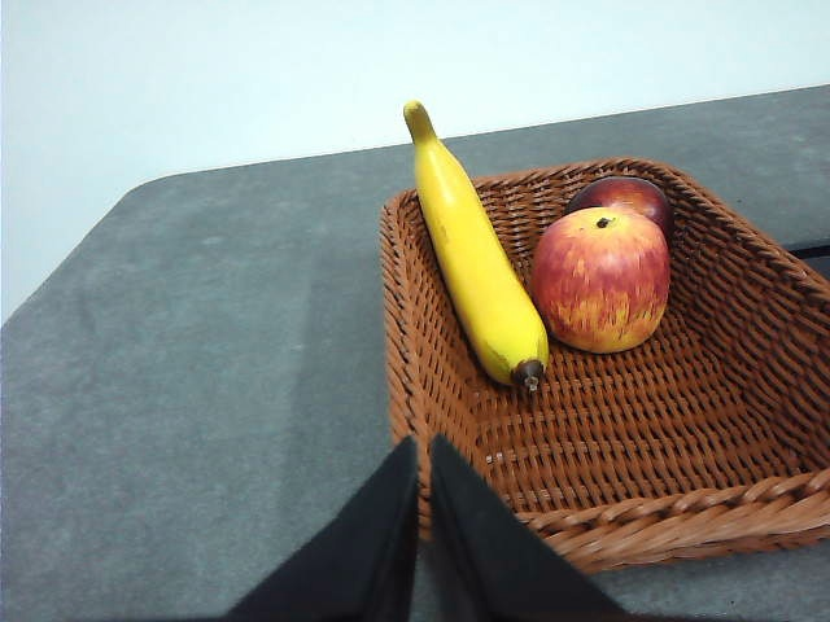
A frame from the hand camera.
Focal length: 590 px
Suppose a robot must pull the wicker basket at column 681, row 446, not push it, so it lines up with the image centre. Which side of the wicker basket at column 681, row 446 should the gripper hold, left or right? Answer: Left.
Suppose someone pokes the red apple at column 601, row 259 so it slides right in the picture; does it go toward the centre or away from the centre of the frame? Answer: Away from the centre.
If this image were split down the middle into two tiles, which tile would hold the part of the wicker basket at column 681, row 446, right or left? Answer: Right.
